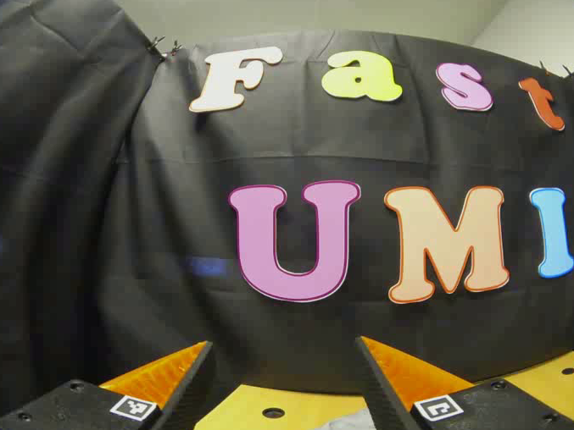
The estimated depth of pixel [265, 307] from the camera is 64 cm.
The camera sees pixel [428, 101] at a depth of 72 cm.
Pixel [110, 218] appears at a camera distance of 70 cm.
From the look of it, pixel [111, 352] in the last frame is 62 cm from the camera.
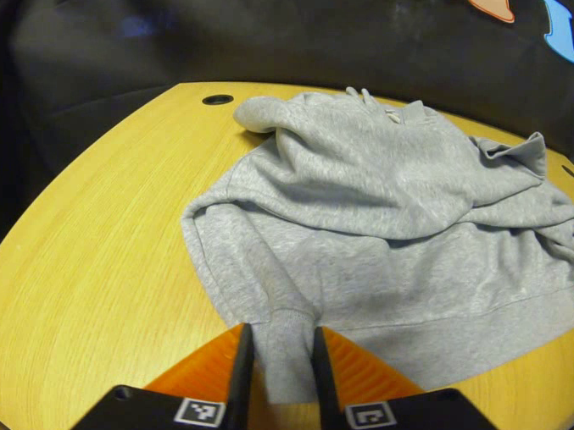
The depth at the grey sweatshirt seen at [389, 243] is 20 cm.
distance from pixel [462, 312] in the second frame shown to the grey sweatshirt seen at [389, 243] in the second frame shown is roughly 8 cm
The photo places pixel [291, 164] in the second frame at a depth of 21 cm.
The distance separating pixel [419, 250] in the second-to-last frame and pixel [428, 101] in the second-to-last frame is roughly 55 cm.
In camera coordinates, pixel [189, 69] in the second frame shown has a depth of 48 cm.
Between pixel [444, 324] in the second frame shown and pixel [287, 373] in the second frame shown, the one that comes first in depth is pixel [287, 373] in the second frame shown.
